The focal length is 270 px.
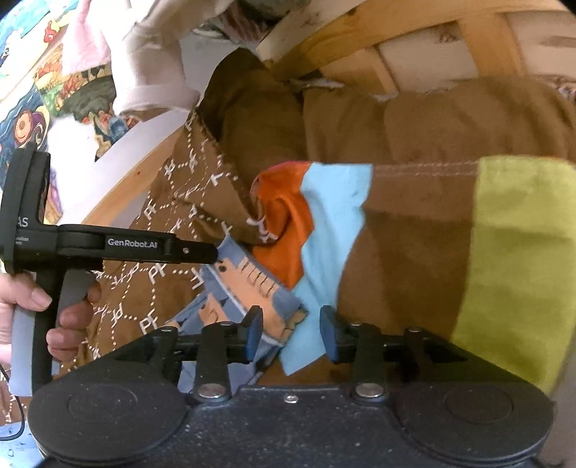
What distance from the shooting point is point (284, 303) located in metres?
0.173

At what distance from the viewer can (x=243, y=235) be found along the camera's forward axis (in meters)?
0.225

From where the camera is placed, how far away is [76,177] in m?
0.491

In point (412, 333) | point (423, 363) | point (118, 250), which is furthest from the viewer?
point (118, 250)

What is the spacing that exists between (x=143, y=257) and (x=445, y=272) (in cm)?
17.0

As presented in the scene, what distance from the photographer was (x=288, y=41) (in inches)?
15.54

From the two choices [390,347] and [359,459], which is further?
[390,347]

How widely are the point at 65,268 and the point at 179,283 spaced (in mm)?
156

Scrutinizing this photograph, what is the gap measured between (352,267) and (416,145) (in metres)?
0.072

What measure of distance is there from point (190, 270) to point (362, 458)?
0.959 ft

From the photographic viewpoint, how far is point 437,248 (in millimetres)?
95

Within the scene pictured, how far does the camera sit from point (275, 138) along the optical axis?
0.300 meters

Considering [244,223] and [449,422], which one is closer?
[449,422]

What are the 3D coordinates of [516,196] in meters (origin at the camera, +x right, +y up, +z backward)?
(0.074, 0.018, -0.064)

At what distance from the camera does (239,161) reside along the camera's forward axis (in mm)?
300

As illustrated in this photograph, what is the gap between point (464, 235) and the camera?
84 mm

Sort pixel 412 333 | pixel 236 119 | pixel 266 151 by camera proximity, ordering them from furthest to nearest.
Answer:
pixel 236 119 → pixel 266 151 → pixel 412 333

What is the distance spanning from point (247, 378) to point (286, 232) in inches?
4.47

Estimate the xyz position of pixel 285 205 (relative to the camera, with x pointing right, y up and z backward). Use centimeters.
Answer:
(-0.5, 3.4, -20.3)

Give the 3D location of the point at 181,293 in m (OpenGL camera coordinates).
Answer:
(-0.128, -0.051, -0.292)

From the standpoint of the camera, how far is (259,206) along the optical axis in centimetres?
20.0

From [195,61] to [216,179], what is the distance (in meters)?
0.492

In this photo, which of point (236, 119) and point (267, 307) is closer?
point (267, 307)
